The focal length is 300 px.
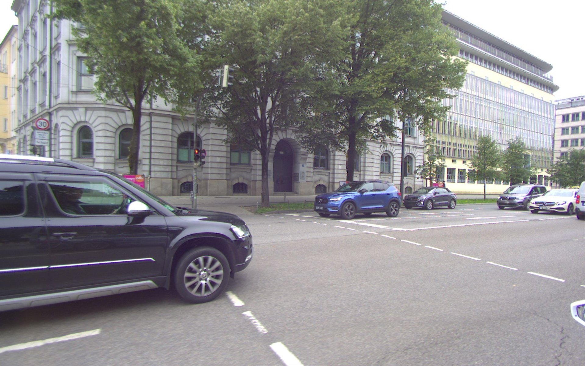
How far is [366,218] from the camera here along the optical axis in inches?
477

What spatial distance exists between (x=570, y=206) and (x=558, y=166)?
3875cm

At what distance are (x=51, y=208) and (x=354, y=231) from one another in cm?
713

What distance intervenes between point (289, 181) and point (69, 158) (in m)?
17.5

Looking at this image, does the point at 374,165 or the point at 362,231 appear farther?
the point at 374,165

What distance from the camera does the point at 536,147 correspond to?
179 feet

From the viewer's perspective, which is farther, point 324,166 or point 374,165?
point 374,165

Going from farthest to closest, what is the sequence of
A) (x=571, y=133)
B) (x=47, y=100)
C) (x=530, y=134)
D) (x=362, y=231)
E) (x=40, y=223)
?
(x=571, y=133) → (x=530, y=134) → (x=47, y=100) → (x=362, y=231) → (x=40, y=223)

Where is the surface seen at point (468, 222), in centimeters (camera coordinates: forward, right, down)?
(1089, 632, 129)

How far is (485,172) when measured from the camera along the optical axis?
30.1 m

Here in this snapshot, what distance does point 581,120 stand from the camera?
242ft

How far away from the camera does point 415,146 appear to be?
3791 centimetres

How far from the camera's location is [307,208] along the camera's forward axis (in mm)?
17803

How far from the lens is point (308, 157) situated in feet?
95.6

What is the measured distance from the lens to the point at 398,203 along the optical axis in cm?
1417

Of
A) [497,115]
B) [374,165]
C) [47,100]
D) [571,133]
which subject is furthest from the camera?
[571,133]

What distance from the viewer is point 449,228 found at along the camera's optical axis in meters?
9.54

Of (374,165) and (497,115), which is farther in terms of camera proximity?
(497,115)

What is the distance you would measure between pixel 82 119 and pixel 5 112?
1028 inches

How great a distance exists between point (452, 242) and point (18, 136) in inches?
1648

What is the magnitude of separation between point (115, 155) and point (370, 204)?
18367 millimetres

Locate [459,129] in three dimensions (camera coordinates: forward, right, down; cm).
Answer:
(4272, 2342, -758)

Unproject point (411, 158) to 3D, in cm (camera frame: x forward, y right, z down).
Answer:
(3791, 1476, -327)
